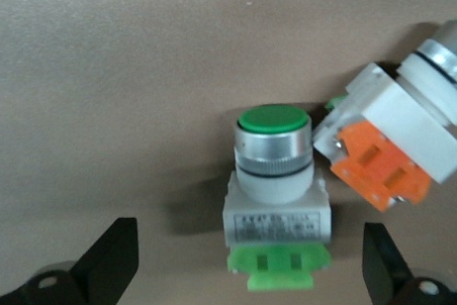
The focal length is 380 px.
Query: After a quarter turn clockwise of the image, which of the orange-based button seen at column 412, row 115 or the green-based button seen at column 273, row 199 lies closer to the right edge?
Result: the orange-based button
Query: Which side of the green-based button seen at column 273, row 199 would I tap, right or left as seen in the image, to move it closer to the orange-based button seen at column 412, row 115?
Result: left
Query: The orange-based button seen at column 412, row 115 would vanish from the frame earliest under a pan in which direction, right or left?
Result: left
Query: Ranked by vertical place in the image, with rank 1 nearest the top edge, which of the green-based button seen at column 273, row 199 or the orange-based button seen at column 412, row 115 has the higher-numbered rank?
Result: the green-based button
